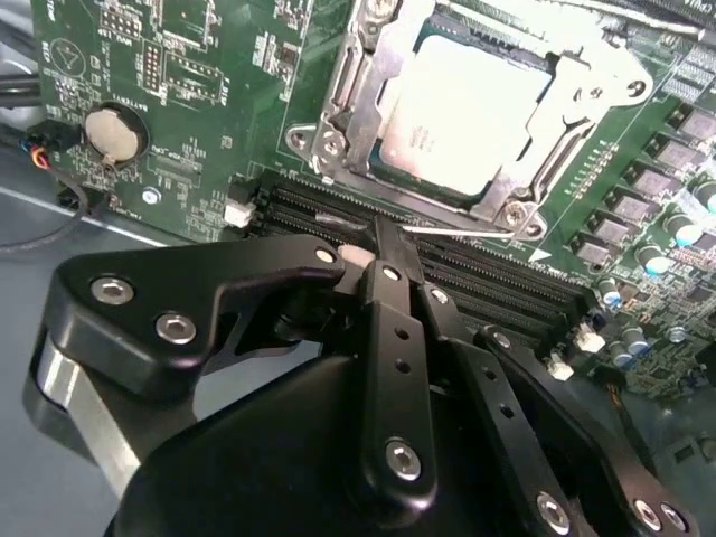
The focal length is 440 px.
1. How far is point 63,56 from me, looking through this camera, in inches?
approx. 6.1 inches
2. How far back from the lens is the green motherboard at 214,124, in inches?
approx. 6.4 inches
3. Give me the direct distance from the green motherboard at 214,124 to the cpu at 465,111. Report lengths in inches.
approx. 3.6 inches
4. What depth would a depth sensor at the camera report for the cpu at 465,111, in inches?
approx. 5.5 inches
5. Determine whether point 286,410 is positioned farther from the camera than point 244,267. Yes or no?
no
